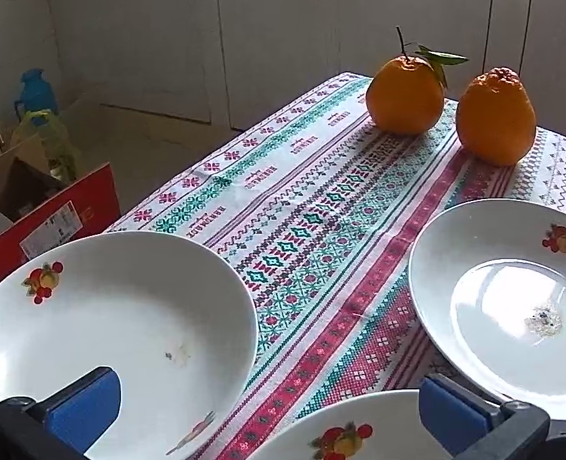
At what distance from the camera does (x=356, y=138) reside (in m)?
0.458

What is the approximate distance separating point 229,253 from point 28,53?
1.700 meters

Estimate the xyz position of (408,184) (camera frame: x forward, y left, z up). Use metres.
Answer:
(0.391, -0.108, 0.040)

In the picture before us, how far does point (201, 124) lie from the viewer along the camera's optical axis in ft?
5.017

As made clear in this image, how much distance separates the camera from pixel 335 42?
1129 mm

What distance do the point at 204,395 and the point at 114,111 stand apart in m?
1.684

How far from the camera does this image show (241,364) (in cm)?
22.2

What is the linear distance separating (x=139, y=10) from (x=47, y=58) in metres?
0.539

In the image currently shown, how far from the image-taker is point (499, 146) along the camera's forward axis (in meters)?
0.393

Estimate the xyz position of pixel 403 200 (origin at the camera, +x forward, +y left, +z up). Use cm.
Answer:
(37.5, -9.9, 2.5)

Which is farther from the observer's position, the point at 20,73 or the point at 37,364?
the point at 20,73

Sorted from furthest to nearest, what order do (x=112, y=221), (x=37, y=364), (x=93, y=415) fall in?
(x=112, y=221)
(x=37, y=364)
(x=93, y=415)

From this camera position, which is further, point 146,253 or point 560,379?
point 146,253

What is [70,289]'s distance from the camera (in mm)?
286

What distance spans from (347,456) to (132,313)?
15.9cm

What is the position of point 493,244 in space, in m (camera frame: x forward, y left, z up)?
(0.311, -0.151, -0.008)

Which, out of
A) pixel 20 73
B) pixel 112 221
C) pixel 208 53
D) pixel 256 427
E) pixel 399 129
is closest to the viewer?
pixel 256 427

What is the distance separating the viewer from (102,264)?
0.964 ft

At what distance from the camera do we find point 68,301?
0.927ft

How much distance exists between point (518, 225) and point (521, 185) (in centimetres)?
10.1

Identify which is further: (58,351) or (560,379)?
(58,351)

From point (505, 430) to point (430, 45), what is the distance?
3.580 feet

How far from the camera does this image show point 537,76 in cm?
90.6
